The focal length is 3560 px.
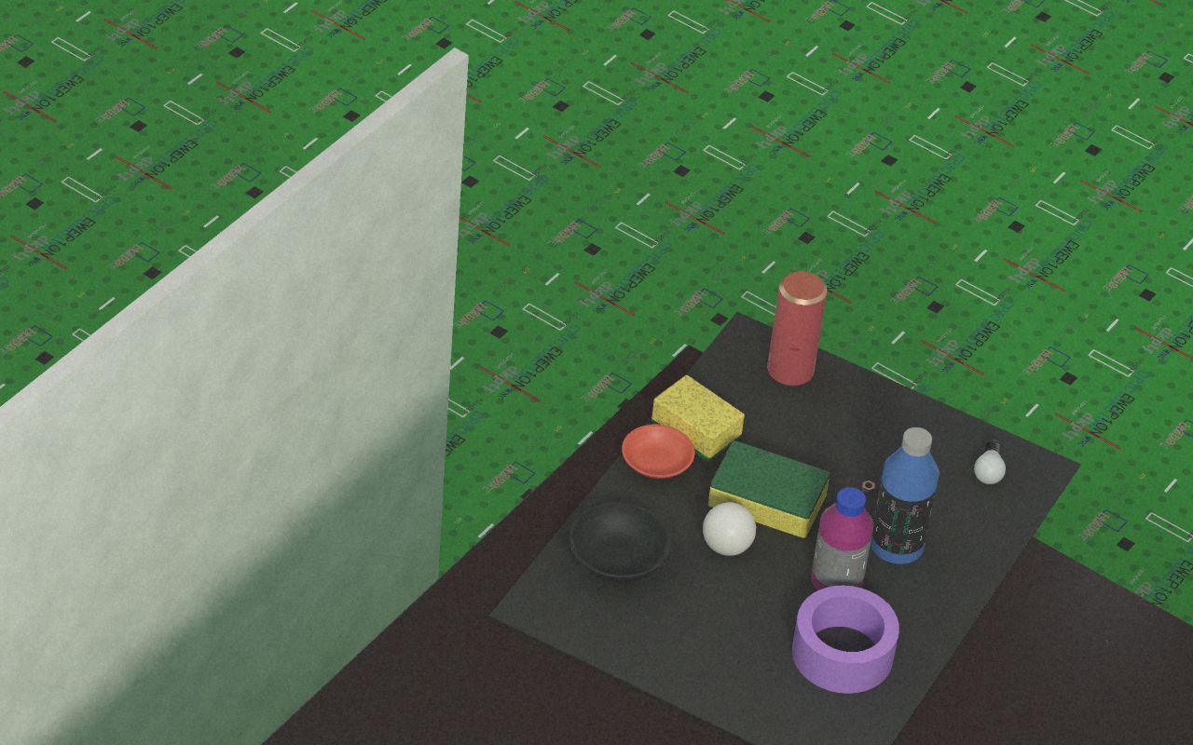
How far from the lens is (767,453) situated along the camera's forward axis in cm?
385.4

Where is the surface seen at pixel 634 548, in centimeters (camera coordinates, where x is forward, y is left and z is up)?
(378.6, -4.0, -18.8)

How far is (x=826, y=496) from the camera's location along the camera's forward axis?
3.866 m

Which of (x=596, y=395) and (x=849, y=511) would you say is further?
(x=596, y=395)

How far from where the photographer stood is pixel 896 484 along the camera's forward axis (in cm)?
372.5

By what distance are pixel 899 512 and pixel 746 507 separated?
0.175 metres

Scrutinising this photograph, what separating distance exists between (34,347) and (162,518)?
3.810ft

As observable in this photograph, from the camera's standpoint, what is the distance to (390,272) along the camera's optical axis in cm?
408.8

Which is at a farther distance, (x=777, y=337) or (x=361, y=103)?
(x=361, y=103)

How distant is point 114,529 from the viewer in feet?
12.565

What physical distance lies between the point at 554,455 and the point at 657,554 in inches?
46.11

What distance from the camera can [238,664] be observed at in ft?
13.920

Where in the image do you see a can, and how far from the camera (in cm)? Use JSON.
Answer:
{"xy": [797, 328], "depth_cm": 391.4}

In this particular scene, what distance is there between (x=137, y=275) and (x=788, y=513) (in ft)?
5.292

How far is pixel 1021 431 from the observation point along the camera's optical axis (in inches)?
198.04

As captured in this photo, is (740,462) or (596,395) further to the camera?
(596,395)

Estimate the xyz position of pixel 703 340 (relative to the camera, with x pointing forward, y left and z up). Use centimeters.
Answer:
(511.6, -15.4, 4.6)

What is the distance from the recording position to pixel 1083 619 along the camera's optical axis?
148.37 inches
